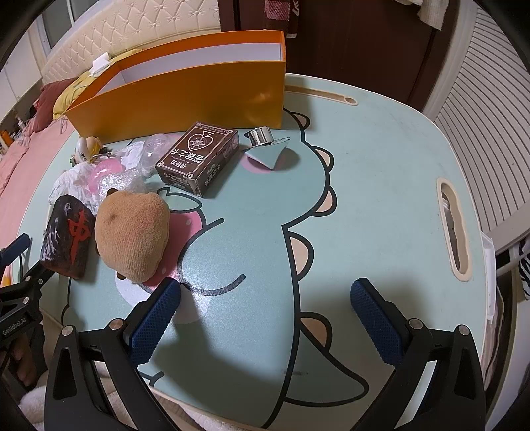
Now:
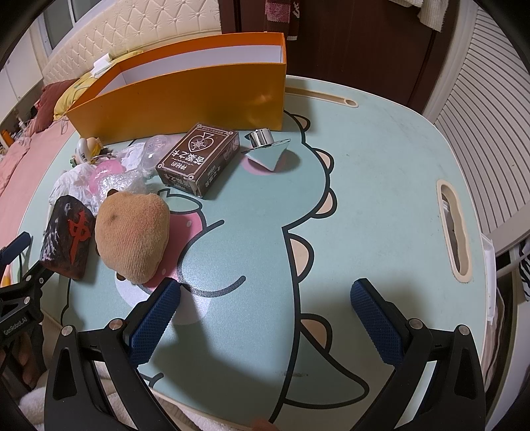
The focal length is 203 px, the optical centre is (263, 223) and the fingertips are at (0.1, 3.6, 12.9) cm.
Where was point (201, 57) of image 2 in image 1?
[200, 55]
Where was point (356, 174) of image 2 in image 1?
[356, 172]
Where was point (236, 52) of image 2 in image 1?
[235, 50]
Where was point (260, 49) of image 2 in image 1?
[259, 47]
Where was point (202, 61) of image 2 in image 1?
[201, 59]
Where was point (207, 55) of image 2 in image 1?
[206, 53]
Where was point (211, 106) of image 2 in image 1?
[210, 105]
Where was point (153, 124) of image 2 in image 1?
[152, 123]
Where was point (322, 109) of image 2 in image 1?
[322, 107]
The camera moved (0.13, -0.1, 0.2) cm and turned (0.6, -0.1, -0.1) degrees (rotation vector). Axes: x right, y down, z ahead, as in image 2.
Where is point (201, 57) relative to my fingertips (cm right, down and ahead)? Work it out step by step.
In image 1: (200, 55)
Lens distortion: too large to triangulate
Depth ≈ 18.8 cm
Right of the camera ≈ -7.9 cm
Down from the camera ≈ -21.3 cm
From the fingertips = (right, down, depth) - fingertips = (-7.9, -21.3, 18.8) - (0.1, 3.6, 12.9) = (-8.0, -24.9, 5.9) cm
If I closed now, would that point be between the fingertips? no
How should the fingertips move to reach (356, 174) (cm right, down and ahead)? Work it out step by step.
In image 1: (356, 172)
Lens distortion: too large to triangulate
Depth ≈ 14.8 cm
Right of the camera ≈ 7.5 cm
Down from the camera ≈ -3.9 cm
From the fingertips = (right, down, depth) - fingertips = (7.5, -3.9, 14.8) - (0.1, 3.6, 12.9) = (7.4, -7.5, 1.9) cm
If I closed now, would that point be between the fingertips? no
